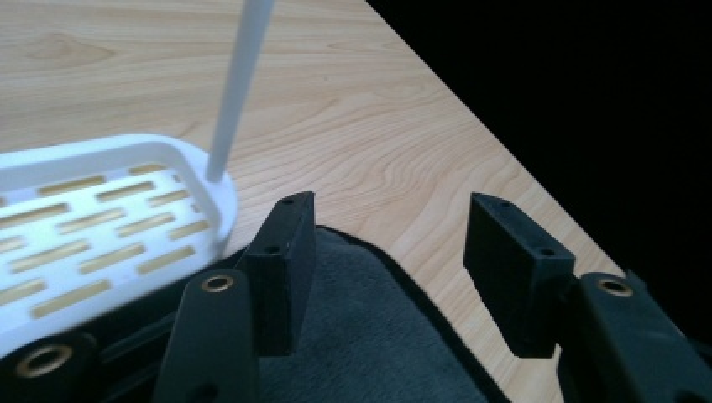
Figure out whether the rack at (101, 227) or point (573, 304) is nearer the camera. The closer one is point (573, 304).
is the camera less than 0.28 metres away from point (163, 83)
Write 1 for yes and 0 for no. 1
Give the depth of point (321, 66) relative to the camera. Point (321, 66) sits about 0.300 metres away.
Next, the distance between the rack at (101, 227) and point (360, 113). Just about 0.194 metres.
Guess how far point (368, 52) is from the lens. It's 0.351 metres away.
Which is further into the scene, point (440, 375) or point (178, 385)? Point (440, 375), by depth.
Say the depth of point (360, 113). Its depth is about 0.285 metres.
